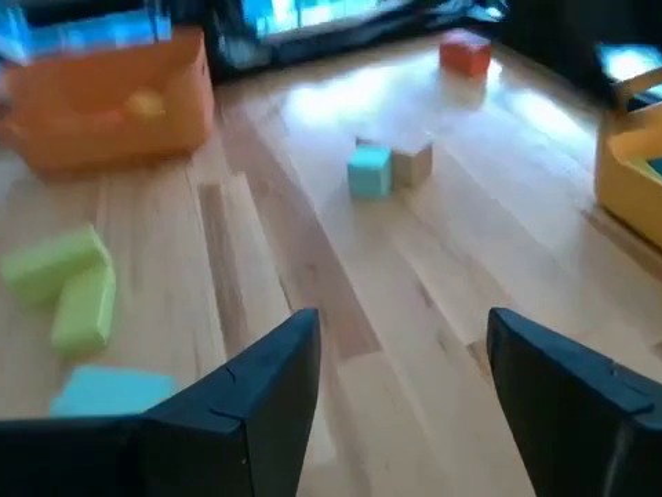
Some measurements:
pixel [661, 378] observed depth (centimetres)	22
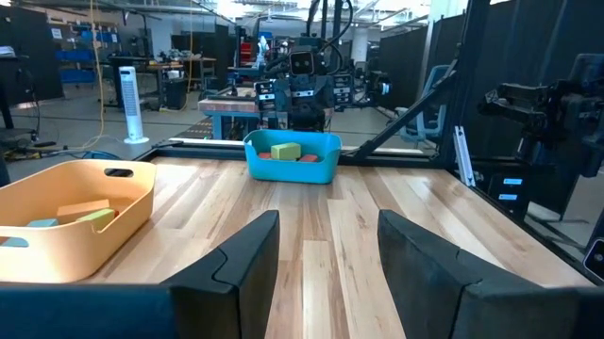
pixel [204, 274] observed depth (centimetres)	6
